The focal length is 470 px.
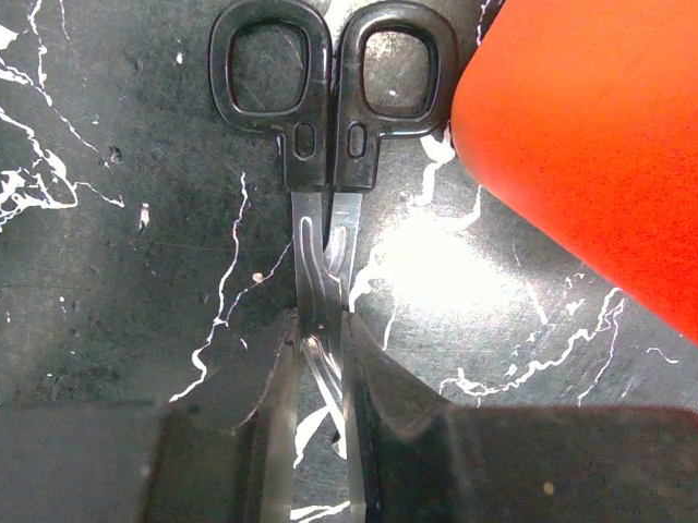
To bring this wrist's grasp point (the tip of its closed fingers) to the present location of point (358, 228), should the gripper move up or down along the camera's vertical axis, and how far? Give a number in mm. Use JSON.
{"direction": "up", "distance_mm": 29}

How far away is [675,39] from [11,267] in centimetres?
16.4

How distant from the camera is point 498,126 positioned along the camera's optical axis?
9.7 centimetres

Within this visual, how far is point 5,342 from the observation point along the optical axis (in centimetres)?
14.4

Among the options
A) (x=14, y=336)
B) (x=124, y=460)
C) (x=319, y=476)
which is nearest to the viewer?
(x=124, y=460)

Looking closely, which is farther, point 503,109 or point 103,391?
point 103,391

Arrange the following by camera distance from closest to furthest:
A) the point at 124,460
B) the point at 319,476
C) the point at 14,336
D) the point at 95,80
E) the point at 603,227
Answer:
the point at 124,460 → the point at 603,227 → the point at 95,80 → the point at 14,336 → the point at 319,476

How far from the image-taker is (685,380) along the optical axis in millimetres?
171

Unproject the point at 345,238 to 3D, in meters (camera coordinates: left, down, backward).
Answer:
(0.001, -0.007, -0.139)

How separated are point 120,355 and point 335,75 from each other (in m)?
0.109

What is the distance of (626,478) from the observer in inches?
1.25

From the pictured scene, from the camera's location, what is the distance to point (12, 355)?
0.146m

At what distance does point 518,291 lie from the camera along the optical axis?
152 millimetres

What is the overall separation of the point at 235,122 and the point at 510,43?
0.228 feet

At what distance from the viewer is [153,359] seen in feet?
0.494

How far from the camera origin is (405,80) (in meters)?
0.126

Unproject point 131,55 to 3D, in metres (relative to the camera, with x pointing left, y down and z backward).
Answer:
(0.055, -0.053, -0.117)

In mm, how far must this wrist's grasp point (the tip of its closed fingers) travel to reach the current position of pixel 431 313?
36

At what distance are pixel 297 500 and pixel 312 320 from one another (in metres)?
0.080

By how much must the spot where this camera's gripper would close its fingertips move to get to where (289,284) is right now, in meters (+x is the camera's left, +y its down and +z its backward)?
(0.009, -0.012, 0.004)

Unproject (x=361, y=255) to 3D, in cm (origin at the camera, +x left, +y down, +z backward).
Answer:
(-0.4, -0.2, -14.3)

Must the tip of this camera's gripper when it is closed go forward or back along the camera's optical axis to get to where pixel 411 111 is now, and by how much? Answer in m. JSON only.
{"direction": "back", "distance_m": 0.020}

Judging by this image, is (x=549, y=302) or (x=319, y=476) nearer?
(x=549, y=302)

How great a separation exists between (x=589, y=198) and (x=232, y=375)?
0.070 metres

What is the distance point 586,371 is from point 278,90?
137 mm

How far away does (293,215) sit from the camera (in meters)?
0.136

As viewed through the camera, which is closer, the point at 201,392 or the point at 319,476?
the point at 201,392
